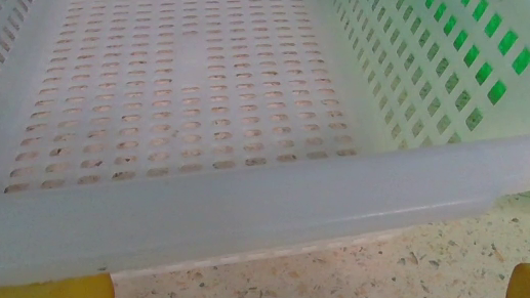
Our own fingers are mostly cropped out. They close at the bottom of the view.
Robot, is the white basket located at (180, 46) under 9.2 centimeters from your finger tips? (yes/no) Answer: no
